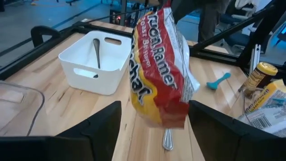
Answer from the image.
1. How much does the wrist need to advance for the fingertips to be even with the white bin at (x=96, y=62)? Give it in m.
approximately 0.350 m
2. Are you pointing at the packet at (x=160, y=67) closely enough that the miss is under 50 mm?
yep
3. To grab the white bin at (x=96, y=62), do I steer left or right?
left
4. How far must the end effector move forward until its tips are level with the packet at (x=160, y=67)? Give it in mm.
approximately 5 mm
